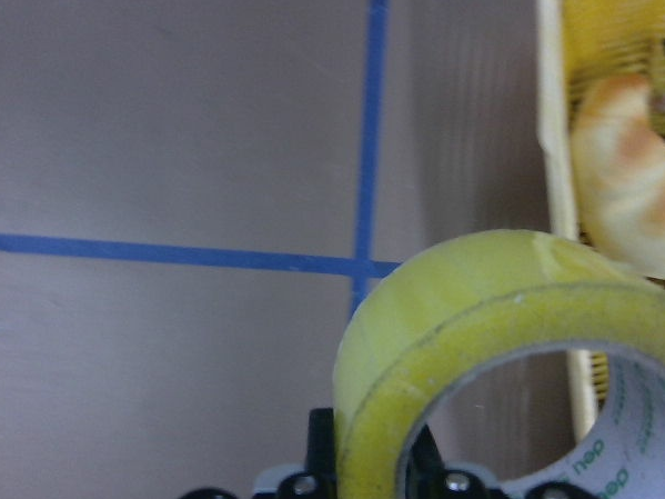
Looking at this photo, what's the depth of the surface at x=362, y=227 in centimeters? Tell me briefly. The camera is separated from the surface at x=362, y=227 by 28.7 cm.
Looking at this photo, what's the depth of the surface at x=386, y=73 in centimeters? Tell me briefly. The camera is separated from the surface at x=386, y=73 by 27.0 cm.
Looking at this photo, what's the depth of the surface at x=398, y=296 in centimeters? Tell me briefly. The camera is separated from the surface at x=398, y=296 by 13.4 cm.
